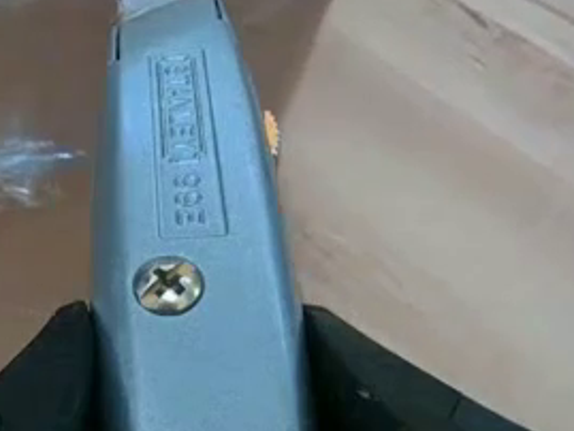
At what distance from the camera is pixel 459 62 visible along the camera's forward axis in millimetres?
283

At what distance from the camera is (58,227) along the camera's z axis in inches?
8.94

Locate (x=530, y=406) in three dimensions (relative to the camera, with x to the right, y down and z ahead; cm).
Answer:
(7.3, 5.9, 23.3)

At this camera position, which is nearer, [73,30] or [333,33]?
[73,30]

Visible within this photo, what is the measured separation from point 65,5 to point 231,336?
0.359 ft

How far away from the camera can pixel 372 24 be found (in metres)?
0.284

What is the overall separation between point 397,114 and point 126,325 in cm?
19.8

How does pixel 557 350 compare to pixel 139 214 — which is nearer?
pixel 139 214

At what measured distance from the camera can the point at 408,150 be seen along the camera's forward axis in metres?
0.263

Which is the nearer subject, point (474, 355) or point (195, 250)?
point (195, 250)

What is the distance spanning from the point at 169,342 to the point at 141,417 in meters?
0.010

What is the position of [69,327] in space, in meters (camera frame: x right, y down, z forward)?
(-0.030, 0.015, 0.092)

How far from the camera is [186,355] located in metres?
0.084

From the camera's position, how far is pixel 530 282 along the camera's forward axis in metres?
0.251

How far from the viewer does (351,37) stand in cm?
28.0

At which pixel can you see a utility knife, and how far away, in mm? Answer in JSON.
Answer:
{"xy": [180, 265], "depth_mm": 92}

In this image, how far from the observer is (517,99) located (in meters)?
0.280

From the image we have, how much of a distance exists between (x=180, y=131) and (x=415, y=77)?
185 millimetres
